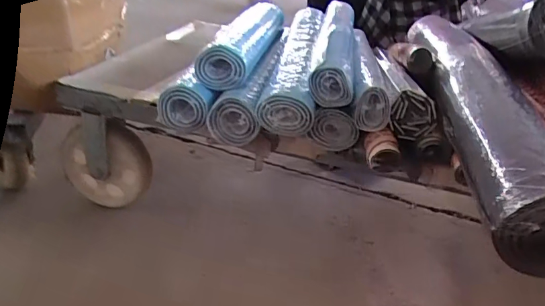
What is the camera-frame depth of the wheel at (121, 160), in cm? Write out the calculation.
Edges: (62, 164), (152, 164)
Physical size across the line of sight ≈ 18.9 cm
Size in pixels = 152 - 62 = 90 px
Focal length ≈ 440 px
Depth = focal length × physical size / size in pixels = 440 × 18.9 / 90 = 92.4 cm
